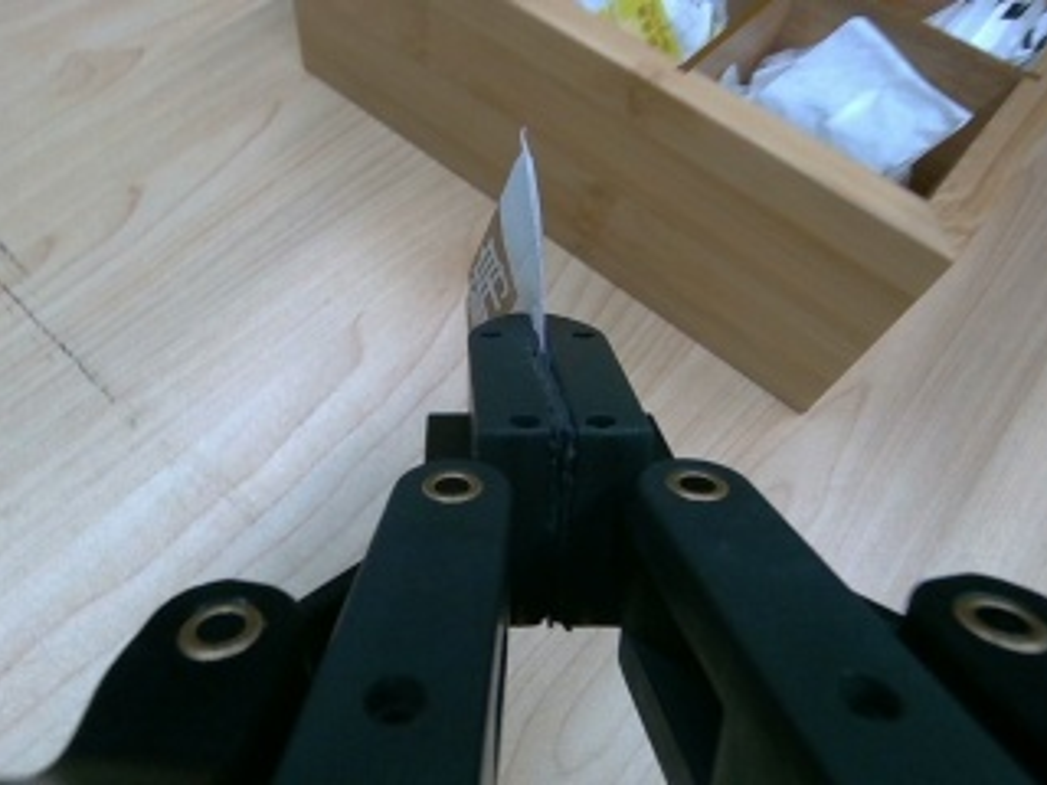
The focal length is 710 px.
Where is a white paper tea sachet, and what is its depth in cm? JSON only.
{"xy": [845, 89], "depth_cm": 18.7}
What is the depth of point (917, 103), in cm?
18.5
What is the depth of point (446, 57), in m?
0.224
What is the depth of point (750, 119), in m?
0.174
